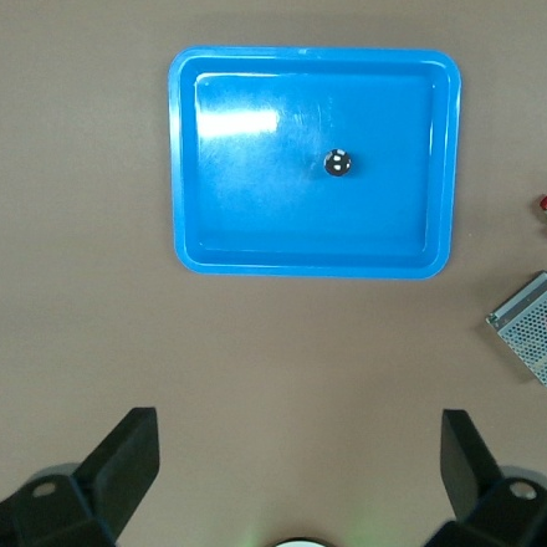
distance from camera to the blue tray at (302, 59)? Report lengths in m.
0.542 metres
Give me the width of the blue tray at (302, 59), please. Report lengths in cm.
33.6 centimetres
